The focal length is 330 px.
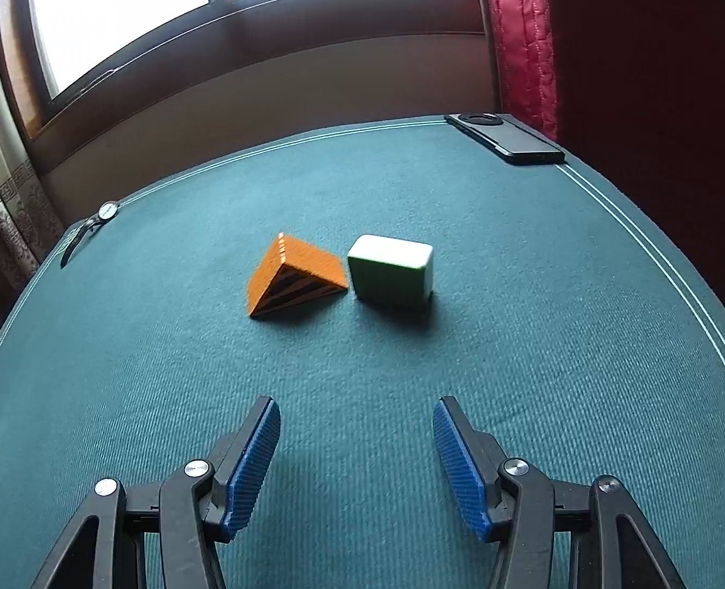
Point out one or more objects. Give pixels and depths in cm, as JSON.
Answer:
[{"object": "dark phone", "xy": [508, 139], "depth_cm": 31.1}, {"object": "green desk", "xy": [573, 369], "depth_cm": 13.1}, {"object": "orange wedge", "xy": [298, 277], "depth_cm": 17.2}, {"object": "white block", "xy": [392, 272], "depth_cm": 15.7}]

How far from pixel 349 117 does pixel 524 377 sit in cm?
56.6

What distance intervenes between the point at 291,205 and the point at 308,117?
38.1cm

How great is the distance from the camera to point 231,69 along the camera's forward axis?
47.0 cm

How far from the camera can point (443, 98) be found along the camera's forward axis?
53.0cm

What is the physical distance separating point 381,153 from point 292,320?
228mm

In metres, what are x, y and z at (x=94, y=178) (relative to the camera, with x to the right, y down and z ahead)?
(-0.617, -0.282, 0.549)

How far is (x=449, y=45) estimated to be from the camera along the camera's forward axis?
464 millimetres

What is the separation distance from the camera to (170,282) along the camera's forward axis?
0.728 feet

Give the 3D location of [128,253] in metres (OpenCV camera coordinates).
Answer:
(-0.238, -0.046, 0.276)

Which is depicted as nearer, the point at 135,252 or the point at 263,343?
the point at 263,343

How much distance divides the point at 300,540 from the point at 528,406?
10.7 centimetres

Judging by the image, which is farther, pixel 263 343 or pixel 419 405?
pixel 263 343

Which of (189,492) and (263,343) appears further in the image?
(263,343)

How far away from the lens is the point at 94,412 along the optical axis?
14.7 cm

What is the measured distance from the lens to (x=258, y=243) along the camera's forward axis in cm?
23.5

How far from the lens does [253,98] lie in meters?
0.513

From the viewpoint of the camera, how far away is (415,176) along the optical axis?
279 mm
